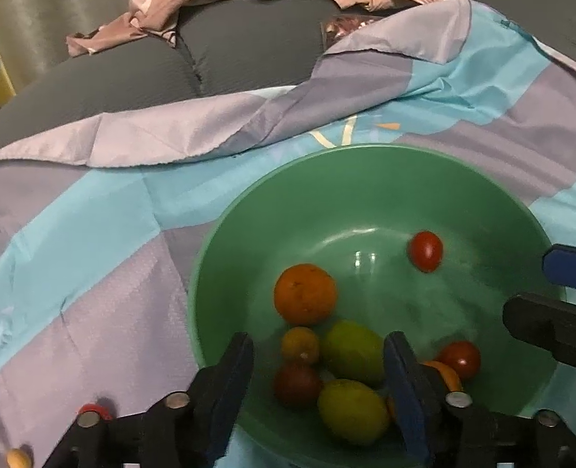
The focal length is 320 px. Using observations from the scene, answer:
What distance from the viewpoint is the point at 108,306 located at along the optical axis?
235mm

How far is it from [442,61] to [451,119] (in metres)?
0.14

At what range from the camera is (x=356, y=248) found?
0.790 feet

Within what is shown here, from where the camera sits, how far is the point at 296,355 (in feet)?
0.60

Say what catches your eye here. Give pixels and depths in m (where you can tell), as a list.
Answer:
- red tomato [95,408]
- small yellow fruit [19,461]
- green bowl [427,176]: 0.209 m
- grey sofa seat [246,42]: 0.433 m
- cloth [65,238]: 0.345 m

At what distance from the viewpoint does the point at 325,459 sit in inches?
4.27

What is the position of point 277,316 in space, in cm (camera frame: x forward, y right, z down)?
(21.5, -0.8, 5.7)

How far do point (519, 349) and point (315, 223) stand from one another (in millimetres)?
165

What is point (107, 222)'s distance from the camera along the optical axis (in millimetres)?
345

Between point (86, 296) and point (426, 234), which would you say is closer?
point (426, 234)

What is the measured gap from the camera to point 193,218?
28.7cm

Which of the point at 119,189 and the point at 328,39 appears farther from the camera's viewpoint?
the point at 328,39

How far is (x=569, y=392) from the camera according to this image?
12.6cm

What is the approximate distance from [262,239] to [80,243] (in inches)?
10.37

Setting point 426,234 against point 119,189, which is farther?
point 119,189

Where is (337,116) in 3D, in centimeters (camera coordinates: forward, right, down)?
(38.0, 5.9, -14.9)

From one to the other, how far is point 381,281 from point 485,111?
1.190 ft

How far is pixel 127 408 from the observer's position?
0.19 meters
